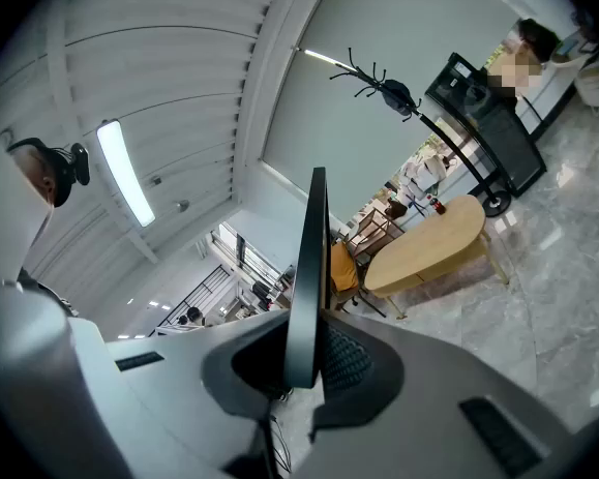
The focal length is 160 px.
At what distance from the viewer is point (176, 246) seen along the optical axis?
2.294 m

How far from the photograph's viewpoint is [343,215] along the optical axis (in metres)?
2.332

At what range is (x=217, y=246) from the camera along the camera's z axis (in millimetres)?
6670

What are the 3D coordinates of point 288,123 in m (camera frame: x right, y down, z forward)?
(-0.176, -1.604, 1.870)

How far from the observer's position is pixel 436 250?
0.697 meters

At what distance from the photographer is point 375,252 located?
6.985 ft

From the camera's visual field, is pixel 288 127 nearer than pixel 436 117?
No

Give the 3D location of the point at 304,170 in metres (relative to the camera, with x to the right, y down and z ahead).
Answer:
(0.070, -1.036, 2.215)

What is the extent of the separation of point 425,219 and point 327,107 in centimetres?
163.1

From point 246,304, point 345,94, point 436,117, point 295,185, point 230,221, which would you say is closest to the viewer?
point 436,117

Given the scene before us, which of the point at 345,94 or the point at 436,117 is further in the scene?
the point at 345,94

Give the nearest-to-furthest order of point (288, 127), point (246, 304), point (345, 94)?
point (345, 94) < point (288, 127) < point (246, 304)

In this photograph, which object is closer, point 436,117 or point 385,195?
point 436,117

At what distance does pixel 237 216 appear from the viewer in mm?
3723

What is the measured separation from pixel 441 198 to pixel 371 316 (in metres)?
1.446

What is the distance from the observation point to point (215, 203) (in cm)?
287.0

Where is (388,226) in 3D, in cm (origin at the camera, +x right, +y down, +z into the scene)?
(99.8, -14.8, 160.0)

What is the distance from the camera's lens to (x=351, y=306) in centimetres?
202.9

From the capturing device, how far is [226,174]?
256.2 cm

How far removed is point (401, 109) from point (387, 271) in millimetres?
1268

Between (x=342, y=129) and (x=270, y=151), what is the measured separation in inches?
49.39

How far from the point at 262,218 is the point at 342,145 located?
6.948ft

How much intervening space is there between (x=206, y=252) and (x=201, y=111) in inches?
268.10
